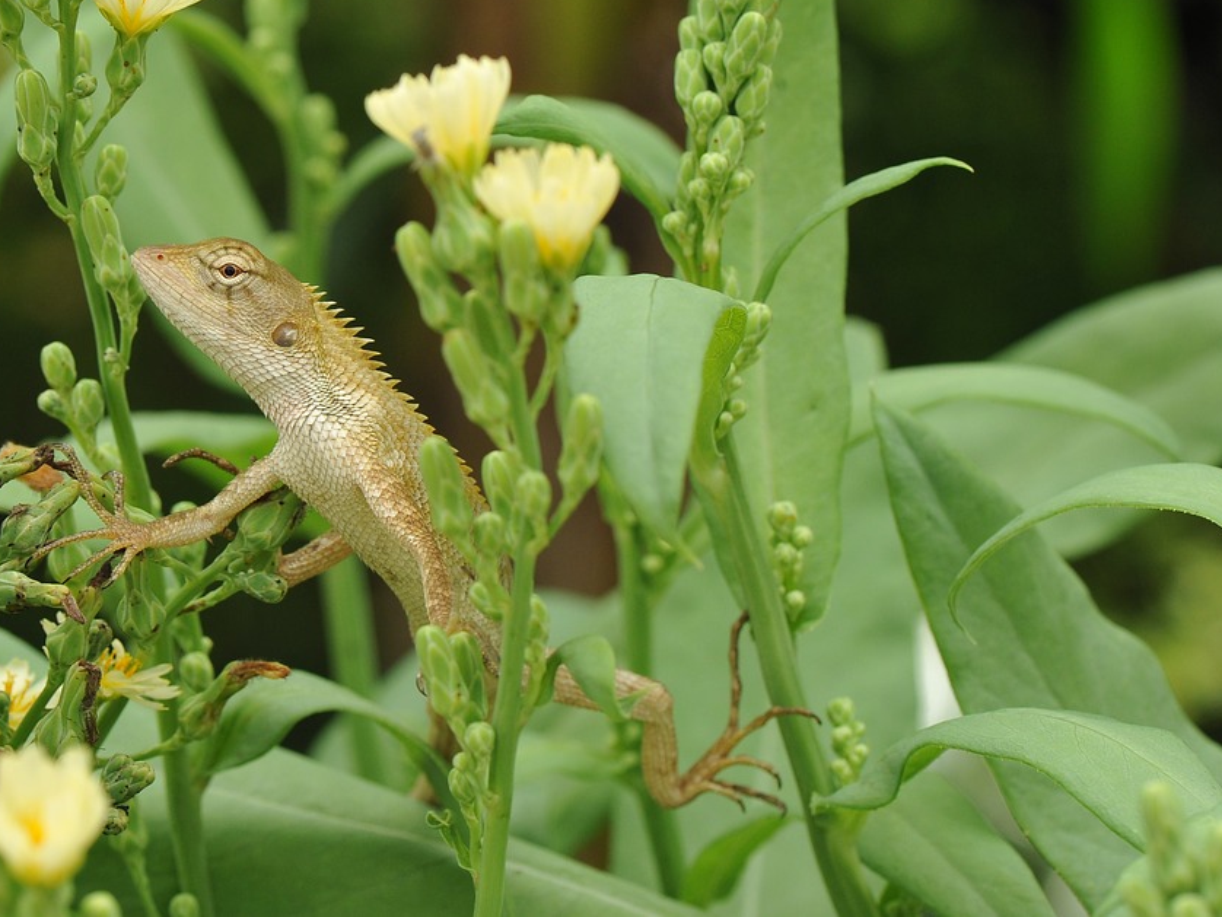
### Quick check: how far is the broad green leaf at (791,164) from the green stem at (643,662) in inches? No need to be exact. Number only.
3

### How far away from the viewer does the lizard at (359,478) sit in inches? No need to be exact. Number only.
17

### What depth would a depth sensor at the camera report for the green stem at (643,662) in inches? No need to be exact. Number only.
18

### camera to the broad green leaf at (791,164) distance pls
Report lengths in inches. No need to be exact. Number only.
17

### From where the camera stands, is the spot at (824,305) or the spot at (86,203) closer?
spot at (86,203)

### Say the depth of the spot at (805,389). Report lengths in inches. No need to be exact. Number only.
17

